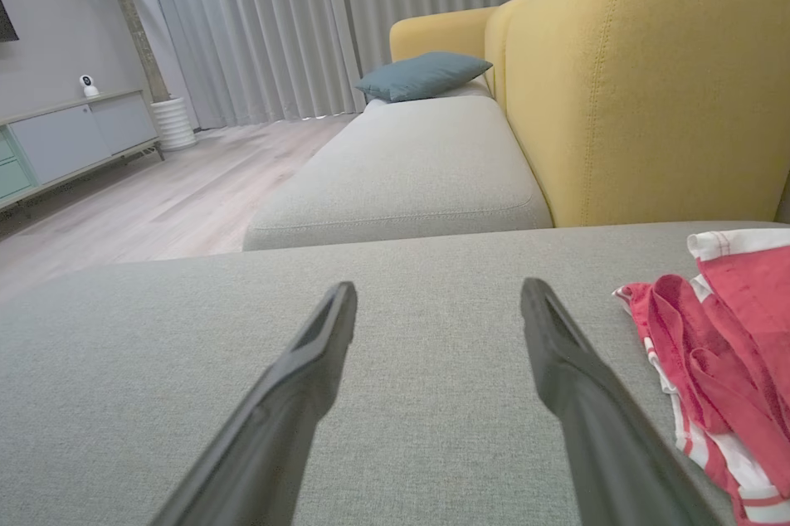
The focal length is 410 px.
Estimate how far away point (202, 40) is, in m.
3.536
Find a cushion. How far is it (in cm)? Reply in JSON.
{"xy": [419, 174], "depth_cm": 76.8}
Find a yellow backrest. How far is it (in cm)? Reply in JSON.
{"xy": [662, 47], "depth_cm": 48.7}
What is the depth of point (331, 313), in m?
0.094
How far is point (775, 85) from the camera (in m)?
0.496
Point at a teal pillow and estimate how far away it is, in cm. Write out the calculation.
Location: (422, 76)
Edges: (366, 93), (482, 59)
Size in the image = √((482 - 366)² + (93 - 59)²) = 121 px
Real size ≈ 52.9 cm
Distance from the camera = focal length × real size / size in the image = 410 × 52.9 / 121 = 179.2 cm
